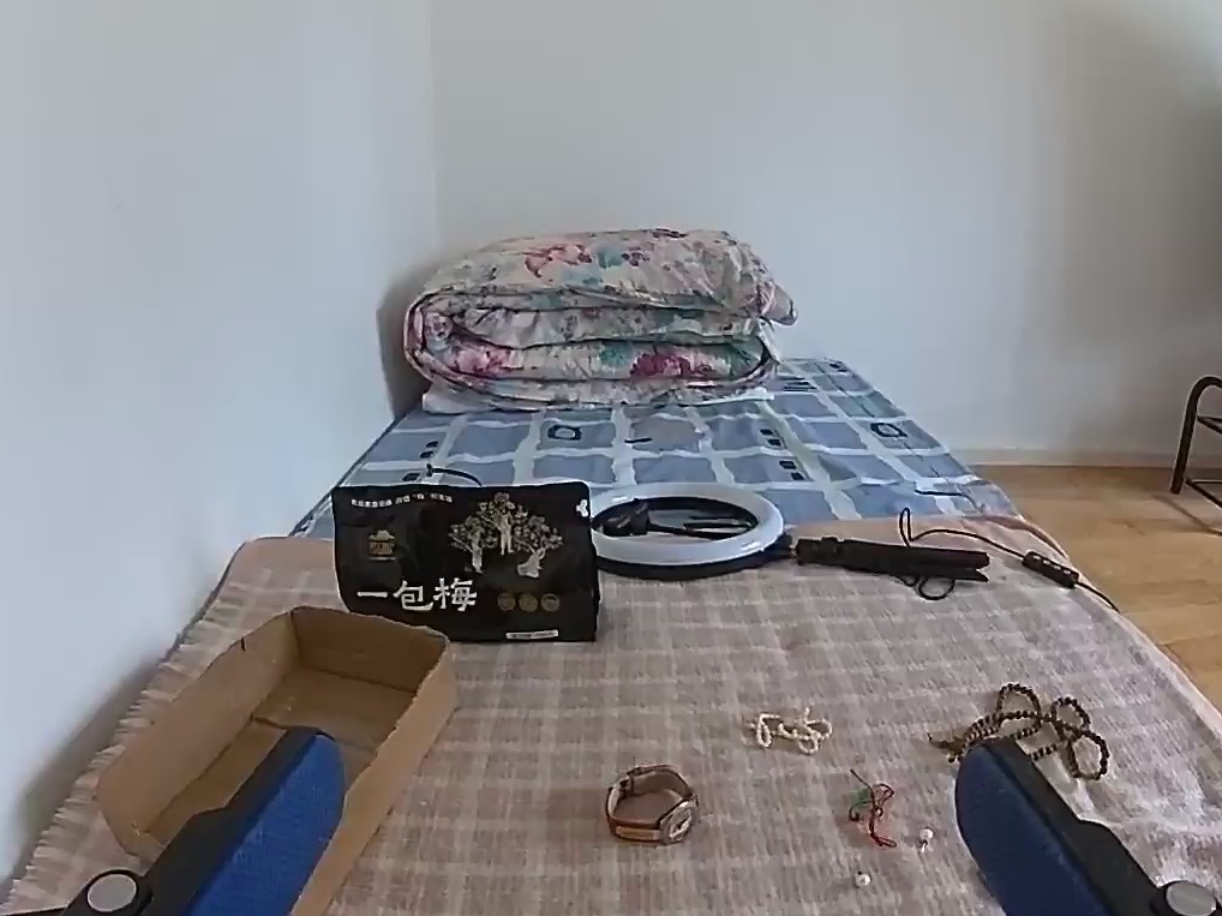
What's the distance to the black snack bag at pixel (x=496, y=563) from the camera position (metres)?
0.637 m from the camera.
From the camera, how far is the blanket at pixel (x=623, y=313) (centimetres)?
It's about 135.7 cm away.
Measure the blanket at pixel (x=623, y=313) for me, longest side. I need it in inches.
My estimate is 29.1 in.
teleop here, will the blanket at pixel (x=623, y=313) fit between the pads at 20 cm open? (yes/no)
No.
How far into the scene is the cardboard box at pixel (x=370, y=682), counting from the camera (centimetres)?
Its depth is about 58.0 cm.
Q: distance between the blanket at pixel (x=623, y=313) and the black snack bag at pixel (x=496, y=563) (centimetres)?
~84.5 cm
